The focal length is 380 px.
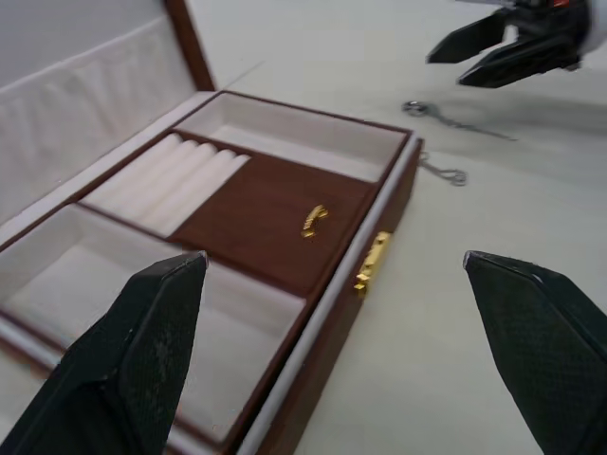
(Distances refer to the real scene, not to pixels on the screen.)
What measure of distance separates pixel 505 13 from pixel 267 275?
318mm

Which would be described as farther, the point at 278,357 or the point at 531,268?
the point at 278,357

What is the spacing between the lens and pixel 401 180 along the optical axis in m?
0.22

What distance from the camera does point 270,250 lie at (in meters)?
0.17

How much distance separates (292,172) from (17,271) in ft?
0.50

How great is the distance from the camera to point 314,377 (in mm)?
156

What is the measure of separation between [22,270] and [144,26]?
0.18 metres

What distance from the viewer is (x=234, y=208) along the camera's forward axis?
19.8 centimetres

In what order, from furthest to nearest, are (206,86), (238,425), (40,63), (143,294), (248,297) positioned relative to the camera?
(206,86) > (40,63) > (248,297) > (238,425) > (143,294)

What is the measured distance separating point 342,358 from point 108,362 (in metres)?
0.16

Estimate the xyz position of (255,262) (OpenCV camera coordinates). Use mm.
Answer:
(-21, 16, 170)

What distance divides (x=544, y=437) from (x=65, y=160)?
0.26 meters

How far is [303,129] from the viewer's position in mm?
285

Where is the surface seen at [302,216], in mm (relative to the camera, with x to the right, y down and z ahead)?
(0, -6, 190)

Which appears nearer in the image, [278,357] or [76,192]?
[278,357]

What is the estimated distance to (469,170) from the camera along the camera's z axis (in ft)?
1.01

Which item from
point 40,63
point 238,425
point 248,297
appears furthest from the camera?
point 40,63

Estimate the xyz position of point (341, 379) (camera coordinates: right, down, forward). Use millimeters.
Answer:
(20, 78, 191)

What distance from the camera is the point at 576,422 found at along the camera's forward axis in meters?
0.06

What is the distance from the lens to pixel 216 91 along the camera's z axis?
1.014 feet

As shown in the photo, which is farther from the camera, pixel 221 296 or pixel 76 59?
pixel 76 59

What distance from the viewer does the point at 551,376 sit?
0.221 feet

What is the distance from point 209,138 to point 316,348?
0.524ft
